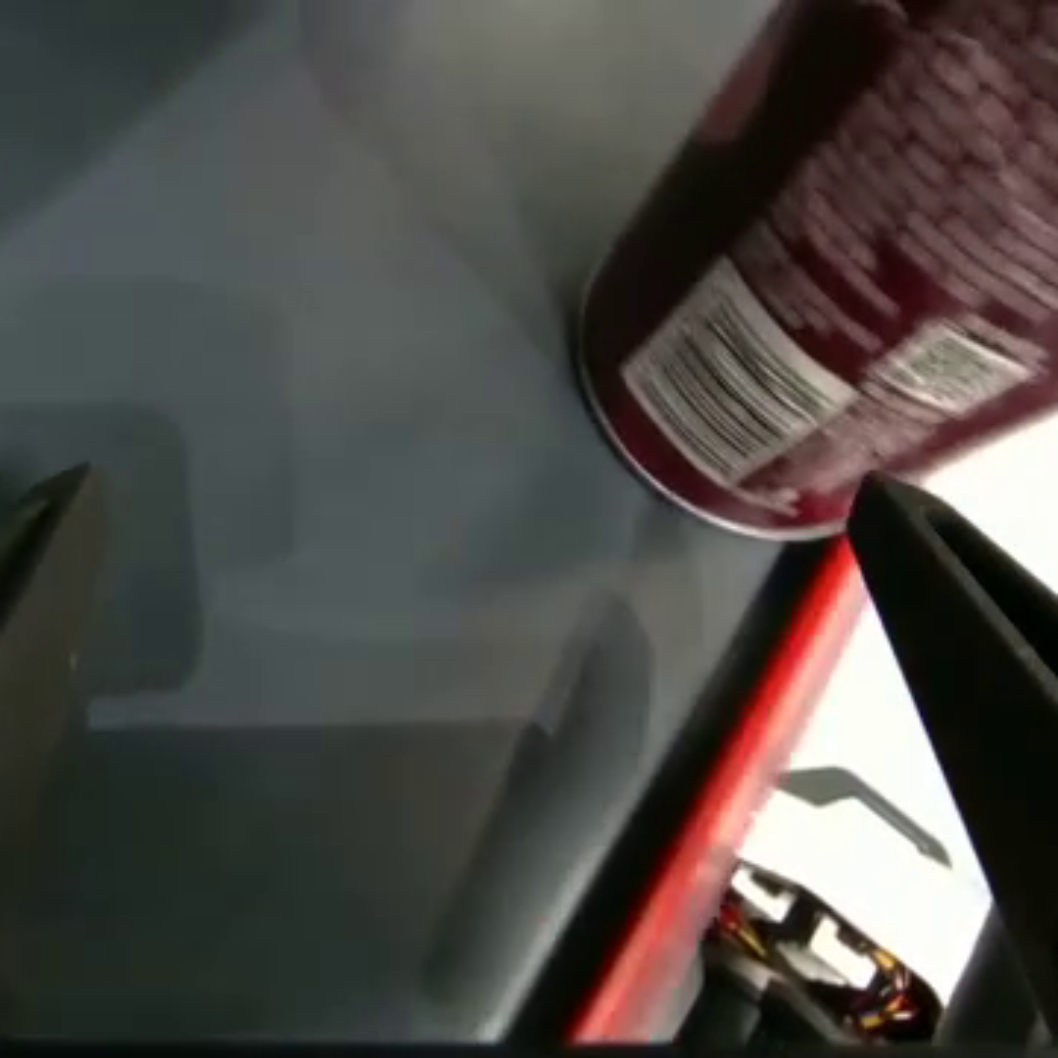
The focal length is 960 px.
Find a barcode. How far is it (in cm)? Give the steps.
Location: (739, 395)
Opposite edges: (669, 321), (788, 443)
Span in the image = √((788 − 669)² + (443 − 321)²) = 170 px
Real span ≈ 2.4 cm
Depth = focal length × real span ÷ span in the image = 960 × 2.4 ÷ 170 = 13.6 cm
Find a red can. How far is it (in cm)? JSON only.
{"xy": [991, 189], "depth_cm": 9.3}
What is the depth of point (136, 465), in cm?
14.6
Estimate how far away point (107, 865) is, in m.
0.128
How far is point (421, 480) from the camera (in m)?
0.153
